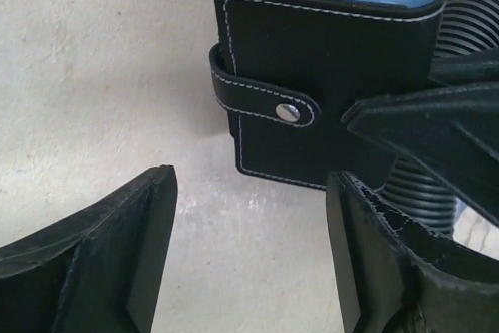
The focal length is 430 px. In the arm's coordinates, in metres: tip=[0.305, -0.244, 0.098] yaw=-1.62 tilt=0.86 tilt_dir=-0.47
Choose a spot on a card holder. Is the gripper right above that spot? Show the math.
Card holder: at (323, 64)
Spot straight below the gripper: (185, 141)
Error right in the picture ≈ 0.026 m
Error up in the picture ≈ 0.039 m
Picture right, in the arm's axes = (cos(yaw), sin(yaw)) = (cos(-1.62), sin(-1.62)) = (-0.049, -0.999)
Picture up, in the arm's axes = (-sin(yaw), cos(yaw)) = (0.999, -0.049)
Move = error right * picture right + error up * picture up = 0.026 * (-0.049, -0.999) + 0.039 * (0.999, -0.049) = (0.038, -0.028) m
New position = tip + move = (0.305, -0.244) + (0.038, -0.028) = (0.343, -0.272) m
Distance to move = sqrt(0.038^2 + (-0.028)^2) = 0.047 m
Lined up (within 0.02 m)? 0.047 >= 0.02, so no
